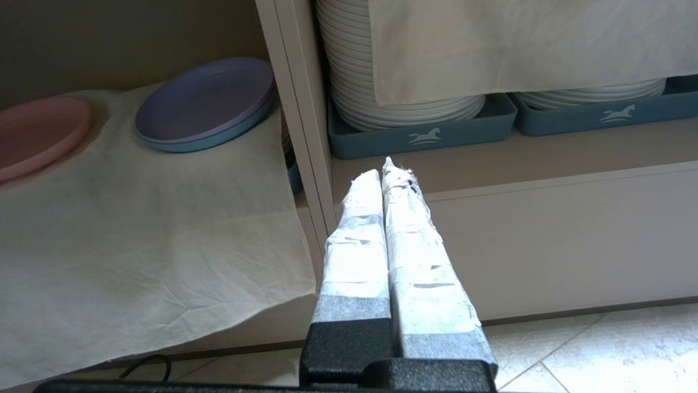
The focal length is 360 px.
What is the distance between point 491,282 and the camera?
1.877 ft

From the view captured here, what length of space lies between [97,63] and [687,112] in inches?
36.25

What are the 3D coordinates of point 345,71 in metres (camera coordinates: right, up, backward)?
(-0.004, 0.154, -0.444)

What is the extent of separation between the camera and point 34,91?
662 mm

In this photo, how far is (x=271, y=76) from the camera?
477mm

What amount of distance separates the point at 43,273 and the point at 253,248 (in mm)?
281

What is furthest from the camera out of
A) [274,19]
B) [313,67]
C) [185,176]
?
[185,176]

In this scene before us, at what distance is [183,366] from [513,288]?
0.646m

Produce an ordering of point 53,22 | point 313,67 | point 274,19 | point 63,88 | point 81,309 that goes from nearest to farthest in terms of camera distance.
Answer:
point 274,19 < point 313,67 < point 81,309 < point 53,22 < point 63,88

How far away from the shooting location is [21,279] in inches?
18.85

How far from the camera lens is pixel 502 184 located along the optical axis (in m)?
0.436

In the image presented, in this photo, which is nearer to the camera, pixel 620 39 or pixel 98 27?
pixel 620 39

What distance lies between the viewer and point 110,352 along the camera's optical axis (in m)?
0.512

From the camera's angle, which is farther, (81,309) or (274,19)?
(81,309)

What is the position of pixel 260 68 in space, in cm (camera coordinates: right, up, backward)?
(-12.3, 17.7, -50.2)

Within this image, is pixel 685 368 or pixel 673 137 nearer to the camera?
pixel 673 137

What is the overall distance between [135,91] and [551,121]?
24.24 inches

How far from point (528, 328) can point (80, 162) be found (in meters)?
0.774

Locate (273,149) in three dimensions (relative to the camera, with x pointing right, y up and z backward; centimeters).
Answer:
(-9.2, 5.7, -43.9)

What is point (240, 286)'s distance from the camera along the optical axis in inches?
19.12

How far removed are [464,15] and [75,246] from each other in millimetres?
541

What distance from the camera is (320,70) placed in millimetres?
441

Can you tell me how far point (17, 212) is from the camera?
0.444m
